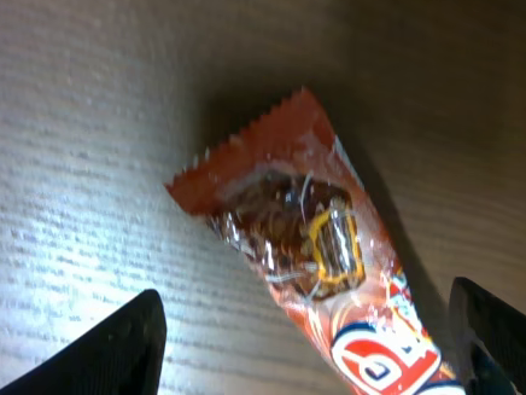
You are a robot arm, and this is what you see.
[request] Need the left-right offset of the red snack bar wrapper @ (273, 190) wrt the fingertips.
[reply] 0.8 cm left
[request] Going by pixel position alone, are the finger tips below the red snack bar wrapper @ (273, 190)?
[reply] yes
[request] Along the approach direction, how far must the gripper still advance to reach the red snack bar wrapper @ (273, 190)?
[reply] 3.4 cm
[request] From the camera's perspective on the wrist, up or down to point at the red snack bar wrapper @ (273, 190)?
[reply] up
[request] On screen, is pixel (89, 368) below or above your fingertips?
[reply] below
